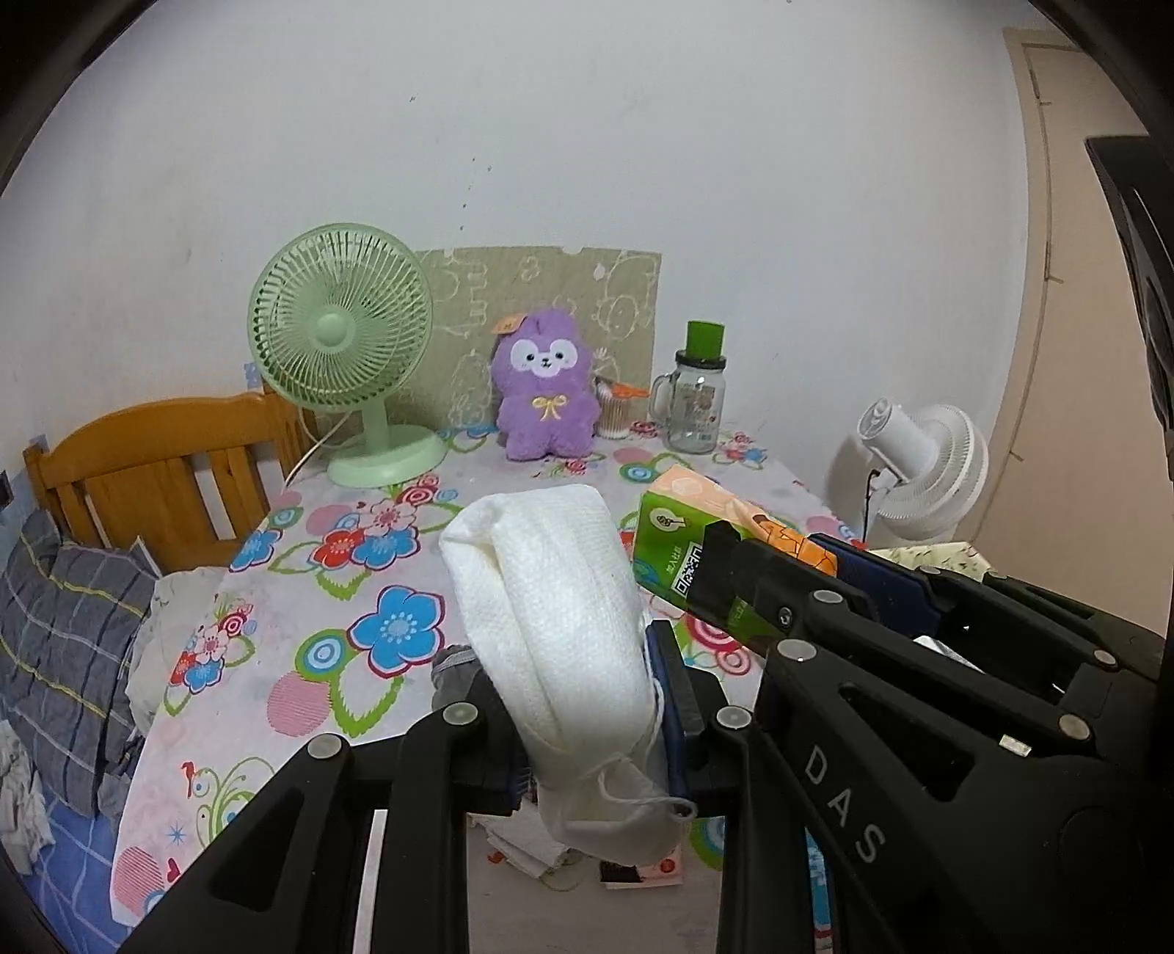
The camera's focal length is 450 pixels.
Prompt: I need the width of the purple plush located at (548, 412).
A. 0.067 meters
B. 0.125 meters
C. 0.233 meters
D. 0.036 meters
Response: B.

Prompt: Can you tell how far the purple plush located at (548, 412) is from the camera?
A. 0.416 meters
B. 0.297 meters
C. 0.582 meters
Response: C.

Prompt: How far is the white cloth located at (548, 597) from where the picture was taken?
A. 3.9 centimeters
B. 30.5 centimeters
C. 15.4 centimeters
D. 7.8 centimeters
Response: D.

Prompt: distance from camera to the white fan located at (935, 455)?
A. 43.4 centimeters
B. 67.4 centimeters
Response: B.

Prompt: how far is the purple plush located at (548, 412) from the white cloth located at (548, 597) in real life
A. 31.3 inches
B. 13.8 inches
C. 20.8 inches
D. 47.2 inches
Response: C.

